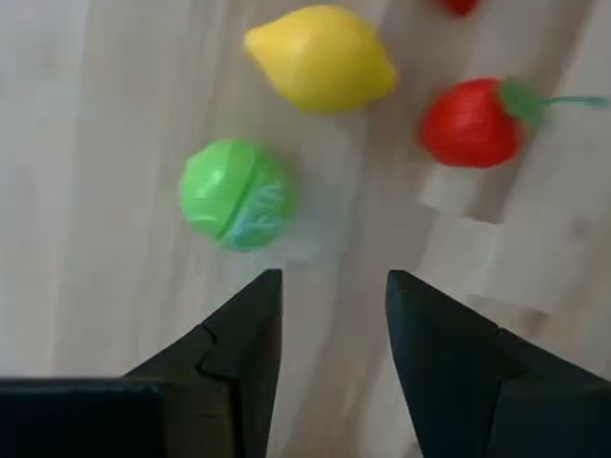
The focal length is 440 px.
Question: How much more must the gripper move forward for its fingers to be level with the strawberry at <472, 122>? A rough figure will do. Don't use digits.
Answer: eighty-five millimetres

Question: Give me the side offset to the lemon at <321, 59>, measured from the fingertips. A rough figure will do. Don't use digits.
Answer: three millimetres left

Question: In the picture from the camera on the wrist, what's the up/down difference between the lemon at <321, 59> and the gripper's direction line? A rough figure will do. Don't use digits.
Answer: fifty-four millimetres up

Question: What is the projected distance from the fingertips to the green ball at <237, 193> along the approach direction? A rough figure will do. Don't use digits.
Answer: eighty millimetres

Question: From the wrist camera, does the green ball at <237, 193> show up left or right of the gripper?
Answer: left

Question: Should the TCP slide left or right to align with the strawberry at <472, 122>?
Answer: right

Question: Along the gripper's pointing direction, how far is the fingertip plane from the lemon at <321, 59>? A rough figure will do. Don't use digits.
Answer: eighty-three millimetres

